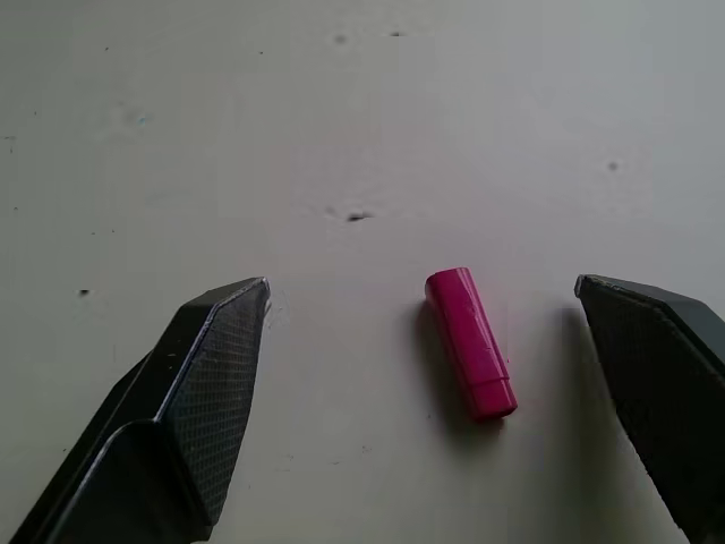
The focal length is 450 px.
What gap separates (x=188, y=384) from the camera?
6.3cm

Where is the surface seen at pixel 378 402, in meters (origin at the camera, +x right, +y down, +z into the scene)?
(0.005, 0.030, 0.100)

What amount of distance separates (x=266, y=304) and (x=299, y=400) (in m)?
0.03

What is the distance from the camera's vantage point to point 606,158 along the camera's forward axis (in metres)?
0.14

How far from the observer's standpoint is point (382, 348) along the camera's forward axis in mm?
107

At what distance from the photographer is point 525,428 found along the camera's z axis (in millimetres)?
95

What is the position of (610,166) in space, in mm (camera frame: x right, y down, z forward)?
(77, -32, 134)

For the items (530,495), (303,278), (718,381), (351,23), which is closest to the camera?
(718,381)

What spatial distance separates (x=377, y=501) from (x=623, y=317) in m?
0.06

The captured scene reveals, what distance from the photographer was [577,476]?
3.51 inches

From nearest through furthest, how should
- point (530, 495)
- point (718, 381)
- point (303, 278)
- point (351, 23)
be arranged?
point (718, 381)
point (530, 495)
point (303, 278)
point (351, 23)

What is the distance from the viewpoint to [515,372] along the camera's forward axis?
0.331ft

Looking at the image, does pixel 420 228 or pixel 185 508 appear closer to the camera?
pixel 185 508

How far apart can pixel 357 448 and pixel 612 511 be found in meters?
0.05

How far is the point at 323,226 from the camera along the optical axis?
0.13 meters

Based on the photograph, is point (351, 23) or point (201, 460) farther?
point (351, 23)

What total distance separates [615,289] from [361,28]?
150 millimetres

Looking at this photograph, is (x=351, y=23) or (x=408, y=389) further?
(x=351, y=23)

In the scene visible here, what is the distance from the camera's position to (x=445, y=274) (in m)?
0.10

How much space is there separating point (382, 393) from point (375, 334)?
1.5 centimetres

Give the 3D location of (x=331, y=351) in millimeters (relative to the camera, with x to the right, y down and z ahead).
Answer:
(-6, 19, 107)

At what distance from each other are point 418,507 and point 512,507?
0.061 ft

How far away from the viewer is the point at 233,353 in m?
0.08
